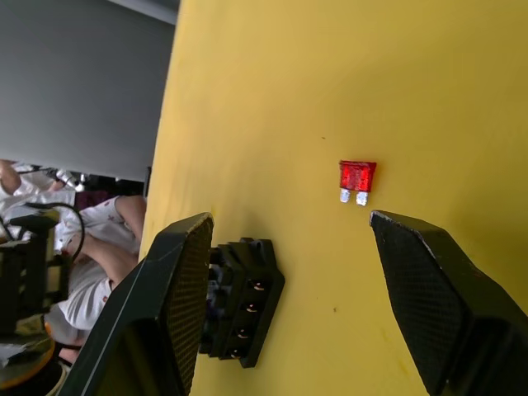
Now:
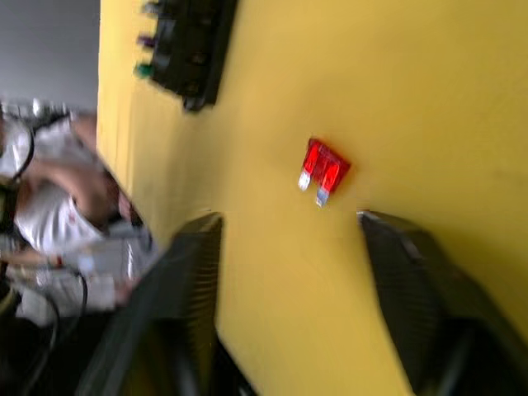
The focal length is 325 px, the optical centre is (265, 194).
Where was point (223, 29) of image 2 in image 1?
[274, 301]
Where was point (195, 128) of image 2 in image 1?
hidden
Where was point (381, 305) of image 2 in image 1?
on the gripper
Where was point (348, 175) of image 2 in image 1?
moved
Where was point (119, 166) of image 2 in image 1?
hidden
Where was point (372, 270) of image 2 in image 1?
on the gripper
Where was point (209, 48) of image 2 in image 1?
[261, 312]
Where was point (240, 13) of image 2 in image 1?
[291, 288]
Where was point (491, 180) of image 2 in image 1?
out of view
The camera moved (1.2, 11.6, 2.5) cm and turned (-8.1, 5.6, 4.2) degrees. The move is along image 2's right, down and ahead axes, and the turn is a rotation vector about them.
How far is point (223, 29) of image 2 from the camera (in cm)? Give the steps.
Match in image 1: (274, 301)
Lens distortion: small
Without the rotation = (274, 301) rotated by (8.1, -5.6, -4.2) degrees = (248, 252)
Shift in y = 252 − 29 = 223 px
Pixels from centre = 252 − 194 = 58 px
Depth = (focal length × move down − pixels from centre × move ahead) / shift = (325 × 11.6 − 58 × 2.5) / 223 = (3770 − 145) / 223 = 3625 / 223 = 16.3 cm
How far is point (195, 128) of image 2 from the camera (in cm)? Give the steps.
Match in image 1: hidden, so can't triangulate
Depth by eye ≈ 21.2 cm
